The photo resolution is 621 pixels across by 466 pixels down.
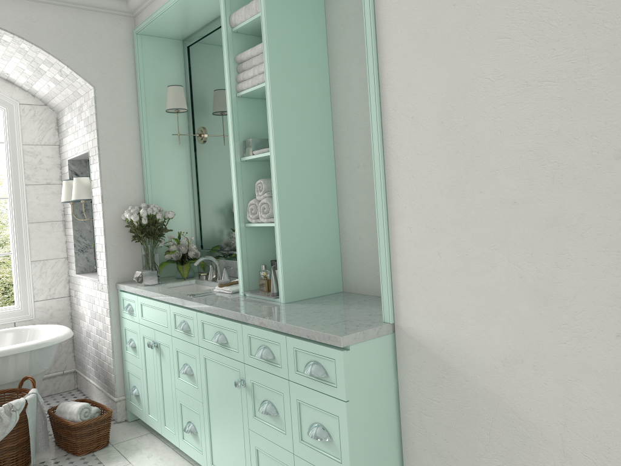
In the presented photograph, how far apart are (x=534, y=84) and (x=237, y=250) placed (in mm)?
2117

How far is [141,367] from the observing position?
13.4ft

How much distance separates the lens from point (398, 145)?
2.31 metres

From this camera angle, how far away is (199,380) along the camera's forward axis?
3301 mm

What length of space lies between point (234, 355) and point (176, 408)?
100cm

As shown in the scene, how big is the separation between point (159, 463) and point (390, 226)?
250cm

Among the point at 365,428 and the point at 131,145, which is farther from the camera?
the point at 131,145

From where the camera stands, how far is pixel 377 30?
2363 mm

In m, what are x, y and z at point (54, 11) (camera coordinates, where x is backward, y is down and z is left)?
(-4.19, -1.55, 2.00)

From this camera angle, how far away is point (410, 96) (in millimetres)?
2236

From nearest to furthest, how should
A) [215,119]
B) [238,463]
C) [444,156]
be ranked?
[444,156]
[238,463]
[215,119]

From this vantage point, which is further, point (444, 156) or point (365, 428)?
point (365, 428)

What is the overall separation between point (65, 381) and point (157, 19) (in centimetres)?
357

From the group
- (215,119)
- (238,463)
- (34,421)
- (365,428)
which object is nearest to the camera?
(365,428)

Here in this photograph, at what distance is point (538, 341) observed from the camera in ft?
6.08

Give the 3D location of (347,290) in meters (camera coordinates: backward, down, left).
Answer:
(-3.26, 0.48, -0.23)

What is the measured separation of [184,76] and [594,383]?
407 cm

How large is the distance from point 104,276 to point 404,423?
2.98m

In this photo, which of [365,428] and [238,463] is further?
[238,463]

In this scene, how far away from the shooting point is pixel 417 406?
231cm

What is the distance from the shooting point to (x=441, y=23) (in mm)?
2095

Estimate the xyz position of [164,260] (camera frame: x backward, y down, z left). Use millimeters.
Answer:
(-4622, 432, 1255)

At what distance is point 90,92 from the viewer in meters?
4.43
